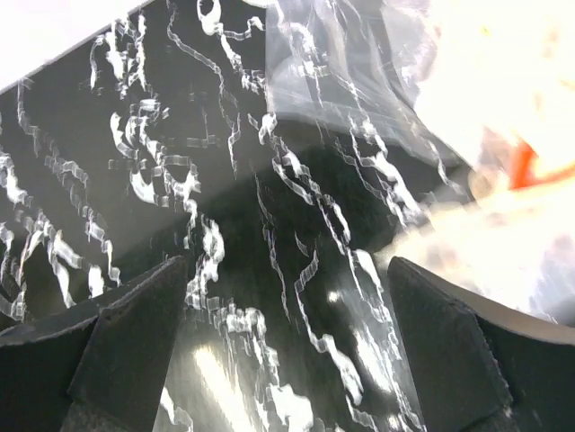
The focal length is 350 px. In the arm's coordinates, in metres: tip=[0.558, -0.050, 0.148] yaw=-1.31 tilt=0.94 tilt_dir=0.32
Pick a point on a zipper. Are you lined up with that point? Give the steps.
Zipper: at (524, 168)
Where the gripper would land, going straight down: (301, 255)
Gap right in the image ≈ 0.147 m
Gap up in the image ≈ 0.056 m
Image right, in the arm's axes = (cos(yaw), sin(yaw)) = (cos(-1.31), sin(-1.31)) = (0.258, -0.966)
Image up, in the arm's axes = (-sin(yaw), cos(yaw)) = (0.966, 0.258)
Move = gap right * image right + gap up * image up = 0.147 * (0.258, -0.966) + 0.056 * (0.966, 0.258) = (0.092, -0.128) m
New position = tip + move = (0.558, -0.050) + (0.092, -0.128) = (0.650, -0.178) m
Distance to move = sqrt(0.092^2 + (-0.128)^2) = 0.158 m
Lined up (within 0.02 m)? 0.158 >= 0.02, so no
